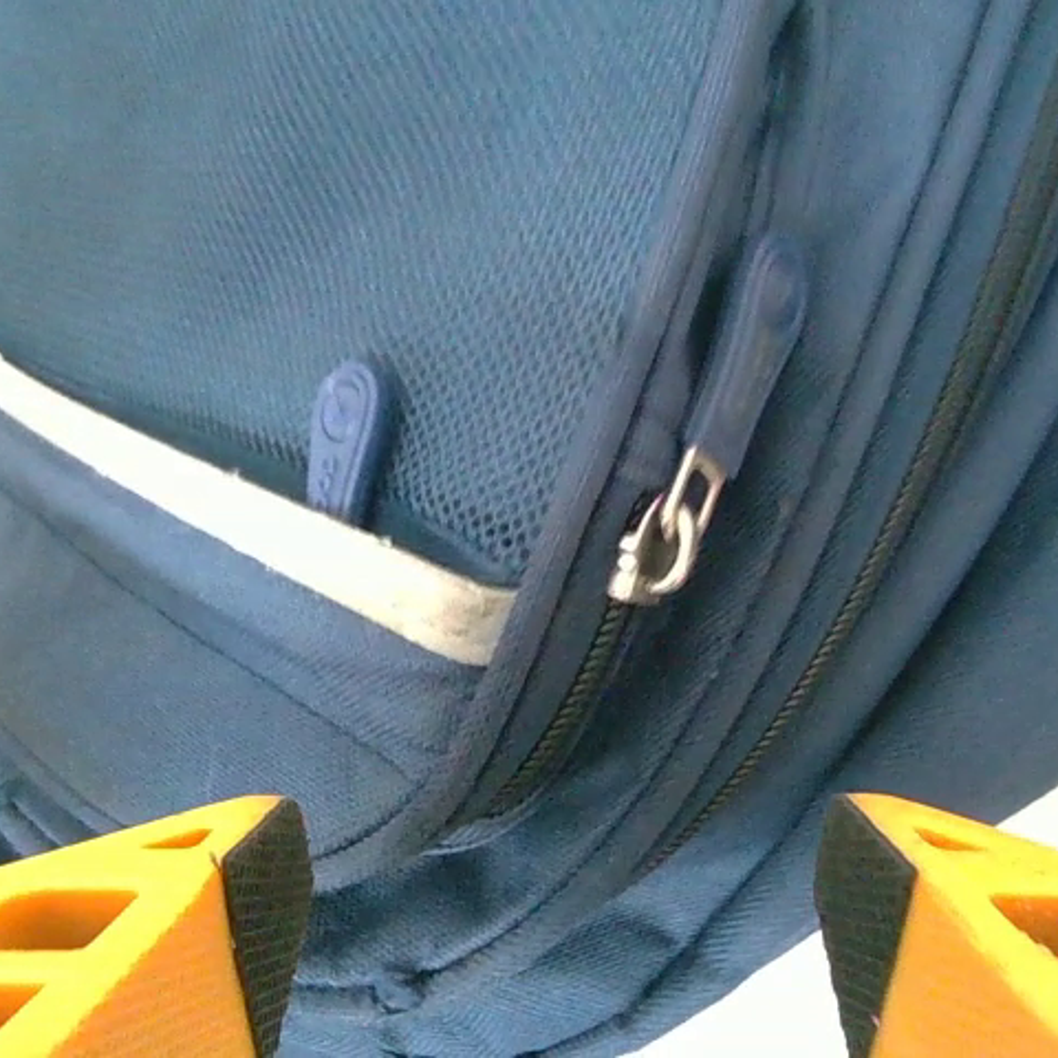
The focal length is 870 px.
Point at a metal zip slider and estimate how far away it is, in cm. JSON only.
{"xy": [765, 309], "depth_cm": 9.3}
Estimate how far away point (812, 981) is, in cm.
17.6
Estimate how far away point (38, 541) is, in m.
0.17
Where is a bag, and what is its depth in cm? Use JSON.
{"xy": [554, 441], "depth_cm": 9.9}
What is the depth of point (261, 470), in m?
0.13
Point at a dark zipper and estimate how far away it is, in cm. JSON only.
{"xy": [1039, 197], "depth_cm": 10.1}
